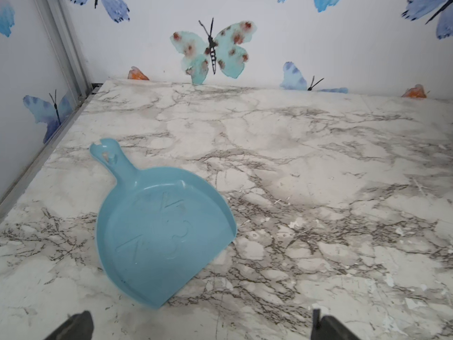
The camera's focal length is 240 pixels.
Taken left-right from the claw, the blue dish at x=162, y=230 is located 4 cm to the left.
The depth of the blue dish is 26 cm.
